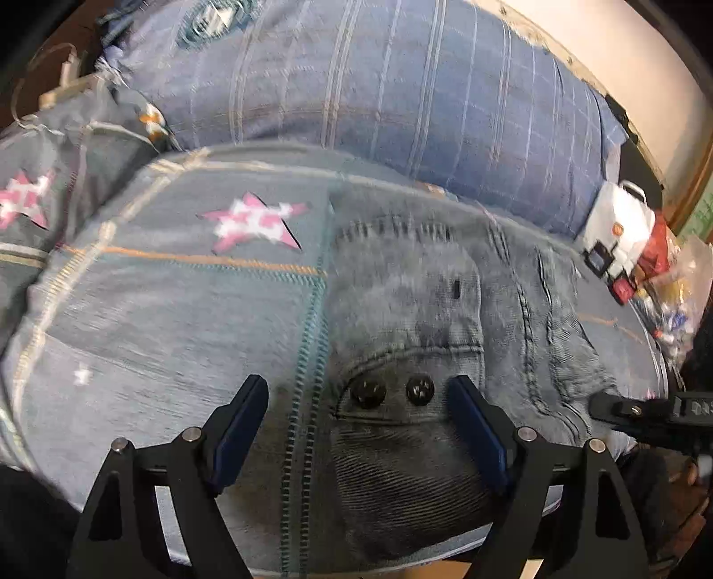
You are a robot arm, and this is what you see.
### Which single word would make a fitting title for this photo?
Denim

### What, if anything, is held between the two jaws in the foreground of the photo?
Nothing appears to be held, as the jaws are open above the fabric.

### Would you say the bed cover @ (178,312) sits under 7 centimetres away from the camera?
No

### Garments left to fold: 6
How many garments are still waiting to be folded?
6 garments

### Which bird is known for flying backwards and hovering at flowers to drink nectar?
The hummingbird is known for doing that.

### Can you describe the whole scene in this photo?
A folded grey denim garment with dark buttons lies on a bed cover printed with stitched seams and pink and white stars. A blue checked cushion or bolster sits behind it, with some bags and small items off to the right. Black gripper jaws reach in from the bottom of the view.

